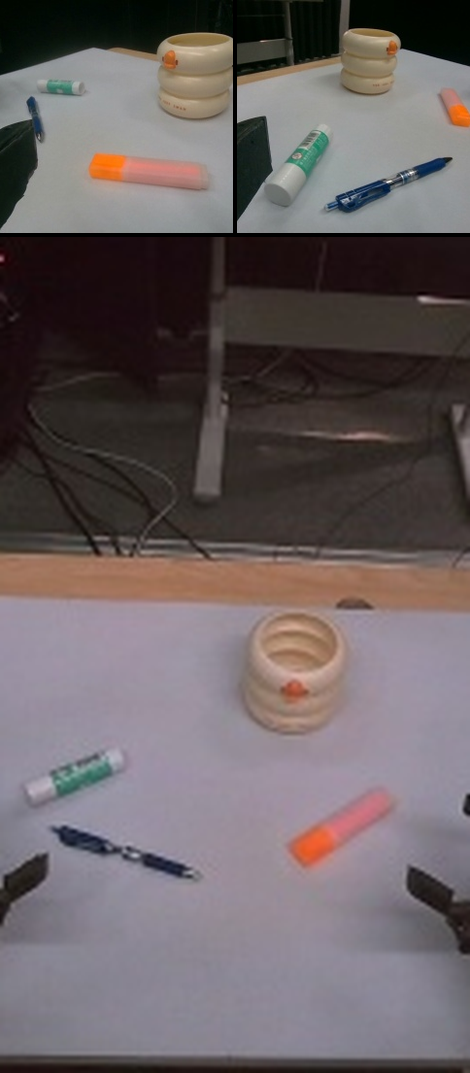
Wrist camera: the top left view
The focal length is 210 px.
Edge to edge, the orange highlighter at (x=149, y=171) spans 2.5 cm.
The real-world length of the orange highlighter at (x=149, y=171) comes to approximately 11.3 cm.
The z-distance from the camera to the cream ringed cup at (x=196, y=78) is 26.0 cm.
In this image, the depth of the orange highlighter at (x=149, y=171) is roughly 20.1 cm.
